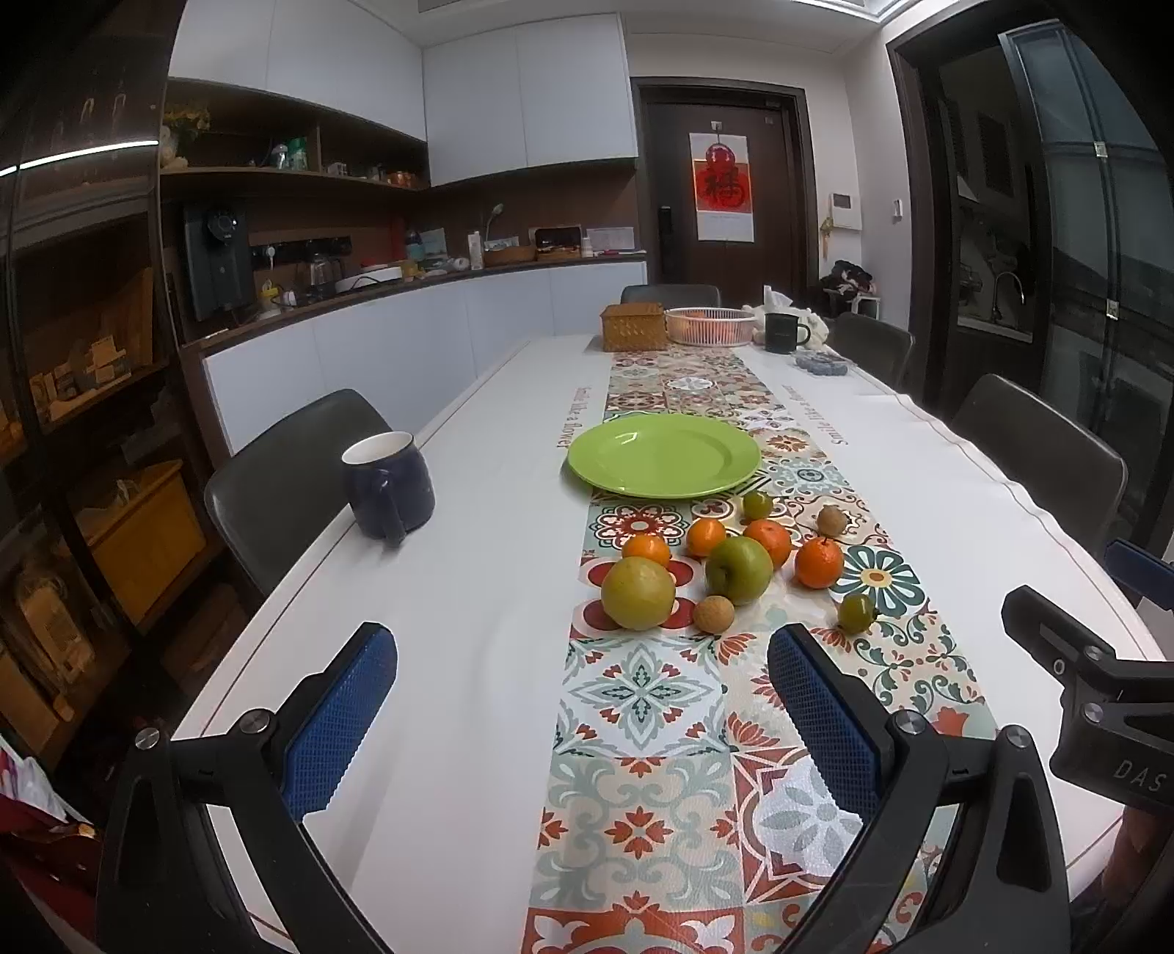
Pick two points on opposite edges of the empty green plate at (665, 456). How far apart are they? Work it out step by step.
Actual size ≈ 22.0 cm
Edges: (566, 456), (761, 456)
Apparent size = 761 - 566 = 195 px
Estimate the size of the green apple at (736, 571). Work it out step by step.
Actual size ≈ 4.5 cm
Edges: (725, 597), (752, 539)
Apparent size = sqrt((752 - 725)^2 + (597 - 539)^2) = 64 px
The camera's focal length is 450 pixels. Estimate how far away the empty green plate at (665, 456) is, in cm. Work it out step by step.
Depth = focal length * actual size / apparent size = 450 * 22.0 / 195 = 50.8 cm
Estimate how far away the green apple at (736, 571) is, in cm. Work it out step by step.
Depth = focal length * actual size / apparent size = 450 * 4.5 / 64 = 31.6 cm
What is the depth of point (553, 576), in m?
0.36
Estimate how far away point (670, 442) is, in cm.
55.6
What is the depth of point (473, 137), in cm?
161.7
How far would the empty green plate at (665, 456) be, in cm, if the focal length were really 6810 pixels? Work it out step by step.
Depth = focal length * actual size / apparent size = 6810 * 22.0 / 195 = 768.3 cm
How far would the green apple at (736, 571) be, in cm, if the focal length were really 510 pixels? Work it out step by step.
Depth = focal length * actual size / apparent size = 510 * 4.5 / 64 = 35.9 cm
